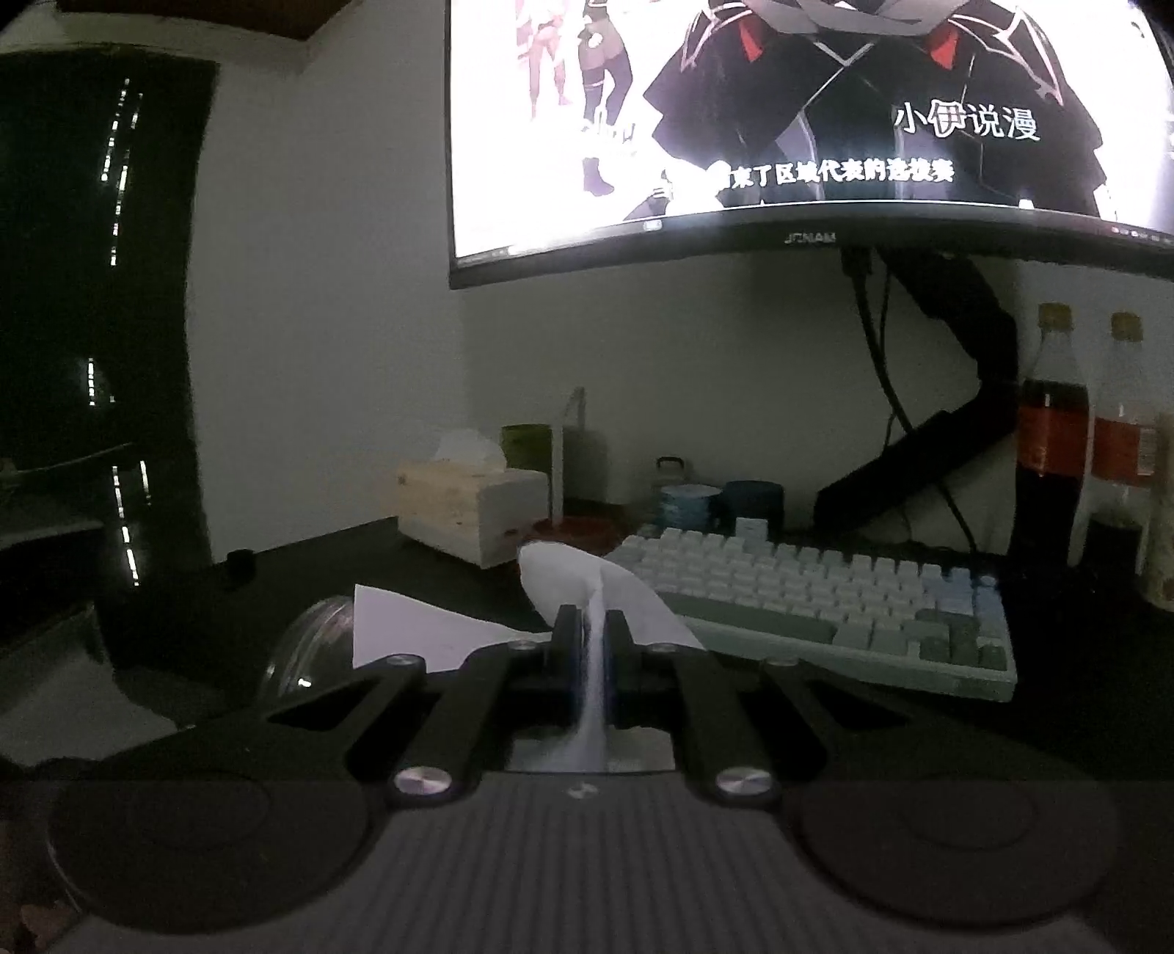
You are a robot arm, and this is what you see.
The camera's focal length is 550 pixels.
Relative to the white keyboard at <815, 602>, is the camera's pointing error a rightward one?
Answer:
no
Suppose the white keyboard at <815, 602> and a cup placed at the exact middle of the image trade positions. Which way does the white keyboard at <815, 602> travel, left or right?
Answer:
left
